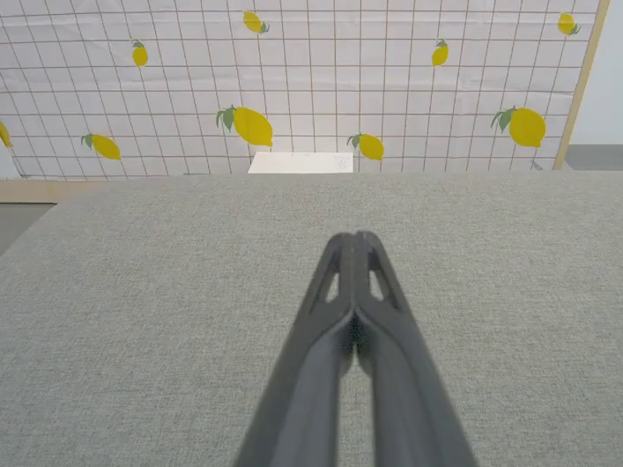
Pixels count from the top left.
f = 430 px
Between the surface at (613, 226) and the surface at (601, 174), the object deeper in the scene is the surface at (601, 174).
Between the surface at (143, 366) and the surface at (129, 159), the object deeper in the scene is the surface at (129, 159).
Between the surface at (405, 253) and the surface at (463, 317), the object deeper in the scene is the surface at (405, 253).
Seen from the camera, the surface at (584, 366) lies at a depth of 23 cm.
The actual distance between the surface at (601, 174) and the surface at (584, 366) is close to 28 cm.
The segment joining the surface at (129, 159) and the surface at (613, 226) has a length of 96 cm.
